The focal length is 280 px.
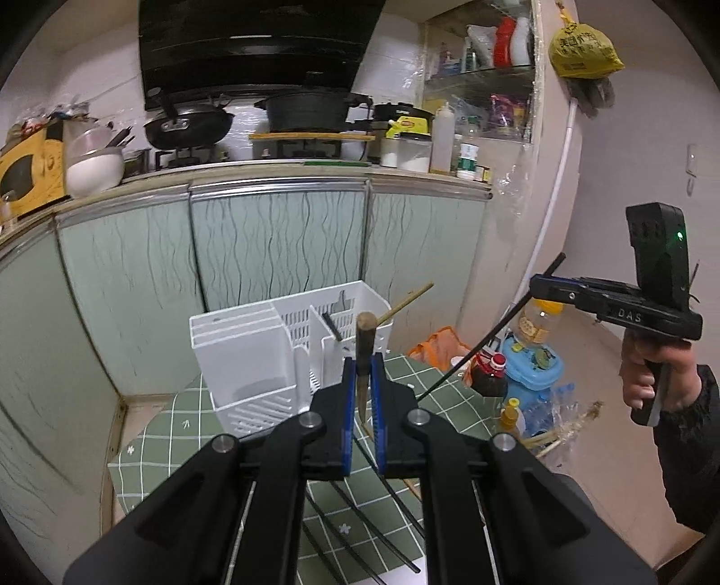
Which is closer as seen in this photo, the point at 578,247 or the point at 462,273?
the point at 462,273

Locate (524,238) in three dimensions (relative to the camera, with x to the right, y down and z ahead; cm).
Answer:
(51.7, -19.0, 74.6)

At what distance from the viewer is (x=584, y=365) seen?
3.681 ft

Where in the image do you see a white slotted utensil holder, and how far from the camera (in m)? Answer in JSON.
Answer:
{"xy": [288, 355], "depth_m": 0.295}

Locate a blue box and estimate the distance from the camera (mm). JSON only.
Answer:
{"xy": [531, 367], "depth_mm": 809}

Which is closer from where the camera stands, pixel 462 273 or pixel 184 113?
pixel 184 113

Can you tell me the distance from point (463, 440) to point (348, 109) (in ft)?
3.293

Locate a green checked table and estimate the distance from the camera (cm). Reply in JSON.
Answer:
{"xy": [179, 432], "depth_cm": 31.9}

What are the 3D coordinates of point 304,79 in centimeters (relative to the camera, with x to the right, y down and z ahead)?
(-22.8, -89.5, 84.9)

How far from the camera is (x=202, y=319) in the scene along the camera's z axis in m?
0.281

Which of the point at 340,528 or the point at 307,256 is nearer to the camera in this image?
the point at 340,528

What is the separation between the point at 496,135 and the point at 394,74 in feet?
2.085

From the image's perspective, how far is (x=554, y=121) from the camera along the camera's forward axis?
0.558 meters

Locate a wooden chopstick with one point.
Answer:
(405, 303)

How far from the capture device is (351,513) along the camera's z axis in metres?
0.266

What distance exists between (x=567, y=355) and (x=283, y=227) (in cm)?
154.8

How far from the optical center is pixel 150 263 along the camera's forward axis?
55.5 centimetres

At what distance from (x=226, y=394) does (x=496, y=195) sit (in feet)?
2.979

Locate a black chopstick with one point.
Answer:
(486, 339)

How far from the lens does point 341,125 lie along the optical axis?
0.793 meters

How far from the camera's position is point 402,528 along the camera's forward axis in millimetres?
250

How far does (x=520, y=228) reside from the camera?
726 millimetres
